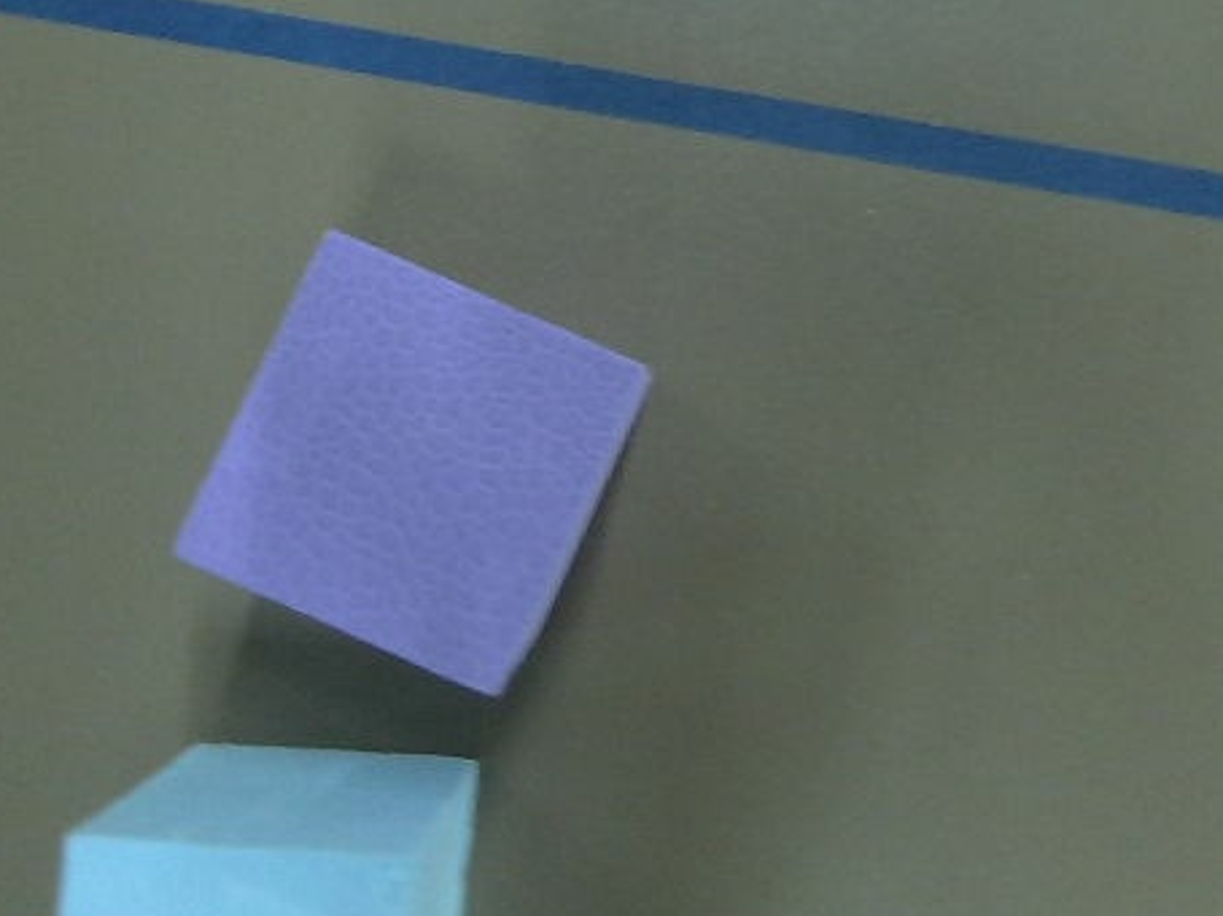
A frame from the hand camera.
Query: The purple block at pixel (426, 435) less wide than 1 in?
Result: no
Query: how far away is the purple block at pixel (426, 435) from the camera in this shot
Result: approximately 8.6 in
